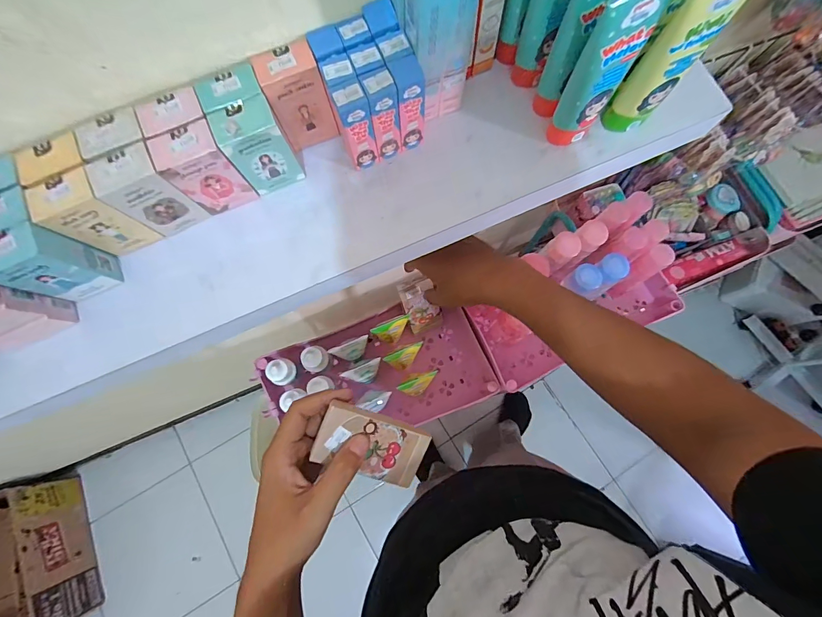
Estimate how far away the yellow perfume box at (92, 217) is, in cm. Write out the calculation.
Opposite edges: (24, 189), (162, 237)
Real span ≈ 12.2 cm
Apparent span = √((162 - 24)² + (237 - 189)²) = 146 px
Focal length ≈ 380 px
Depth = focal length × real span / apparent span = 380 × 12.2 / 146 = 31.8 cm
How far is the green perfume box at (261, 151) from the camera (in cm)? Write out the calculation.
Opposite edges: (232, 102), (278, 189)
Real span ≈ 8.5 cm
Apparent span = √((278 - 232)² + (189 - 102)²) = 98 px
Depth = focal length × real span / apparent span = 380 × 8.5 / 98 = 33.0 cm
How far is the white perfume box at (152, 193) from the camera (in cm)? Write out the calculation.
Opposite edges: (105, 155), (177, 233)
Real span ≈ 8.8 cm
Apparent span = √((177 - 105)² + (233 - 155)²) = 106 px
Depth = focal length × real span / apparent span = 380 × 8.8 / 106 = 31.5 cm
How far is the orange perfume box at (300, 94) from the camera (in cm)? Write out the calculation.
Opposite edges: (277, 46), (315, 145)
Real span ≈ 9.2 cm
Apparent span = √((315 - 277)² + (145 - 46)²) = 106 px
Depth = focal length × real span / apparent span = 380 × 9.2 / 106 = 33.0 cm
